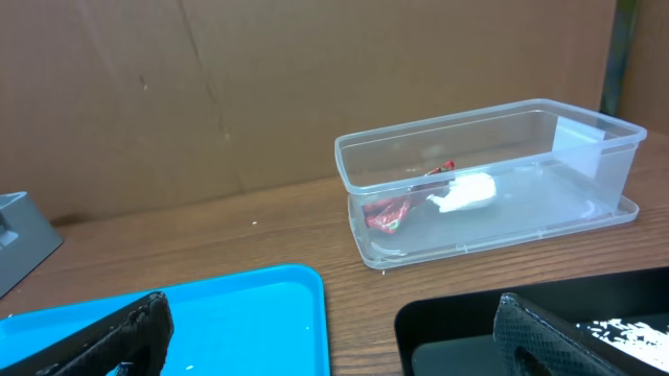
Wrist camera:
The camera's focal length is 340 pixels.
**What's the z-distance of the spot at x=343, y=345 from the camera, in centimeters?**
Close to 30.3 cm.

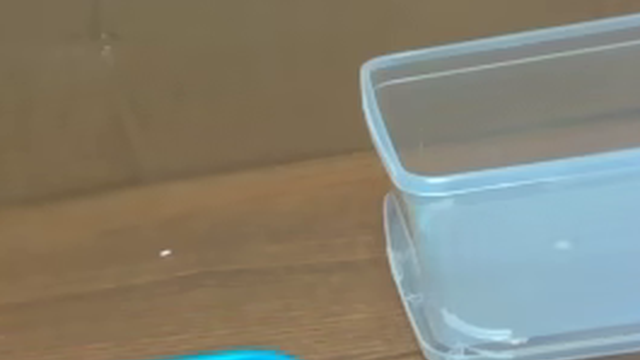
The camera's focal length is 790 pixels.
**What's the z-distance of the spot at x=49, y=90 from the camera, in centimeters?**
Close to 59.4 cm.

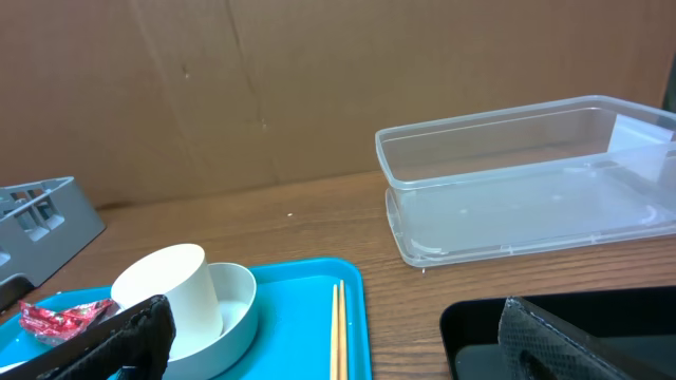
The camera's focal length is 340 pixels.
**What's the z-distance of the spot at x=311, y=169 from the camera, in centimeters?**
Close to 64.2 cm.

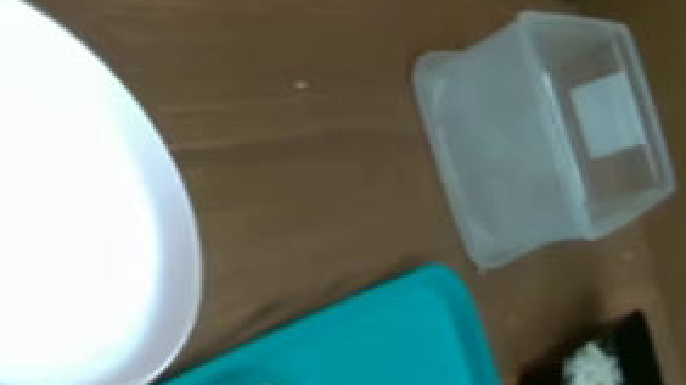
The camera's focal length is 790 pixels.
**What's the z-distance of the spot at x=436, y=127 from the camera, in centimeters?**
Close to 66.7 cm.

